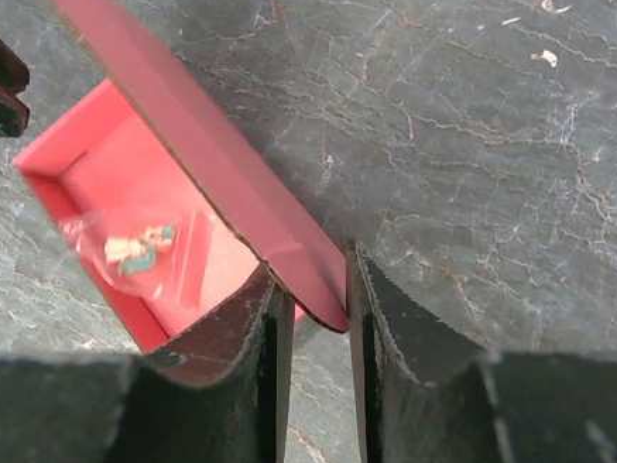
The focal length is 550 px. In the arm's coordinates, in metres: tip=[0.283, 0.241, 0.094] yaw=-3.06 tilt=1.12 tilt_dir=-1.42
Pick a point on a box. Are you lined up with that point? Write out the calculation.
Box: pixel (72, 175)
Going straight down, the gripper lands at: (348, 277)
Offset right in the picture ≈ -0.126 m
Offset up in the picture ≈ 0.048 m
Picture right, in the arm's axes = (cos(yaw), sin(yaw)) = (cos(-3.06), sin(-3.06)) = (-0.997, -0.082)
Picture up, in the arm's axes = (-sin(yaw), cos(yaw)) = (0.082, -0.997)
Move = offset right × picture right + offset up × picture up = -0.126 × (-0.997, -0.082) + 0.048 × (0.082, -0.997) = (0.130, -0.038) m
Target = tip + move = (0.283, 0.241) + (0.130, -0.038) = (0.413, 0.203) m
Length of the move = √(0.130² + (-0.038)²) = 0.135 m
Lined up (within 0.02 m)? 0.135 ≥ 0.02, so no
